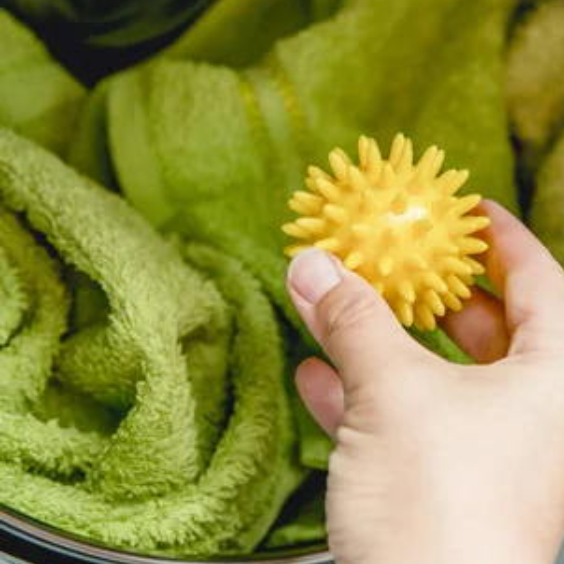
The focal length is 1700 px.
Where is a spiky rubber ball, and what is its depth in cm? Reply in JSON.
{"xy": [394, 226], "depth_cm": 52.3}
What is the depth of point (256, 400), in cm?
60.7
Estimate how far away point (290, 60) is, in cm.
67.5
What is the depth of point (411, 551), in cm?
45.2
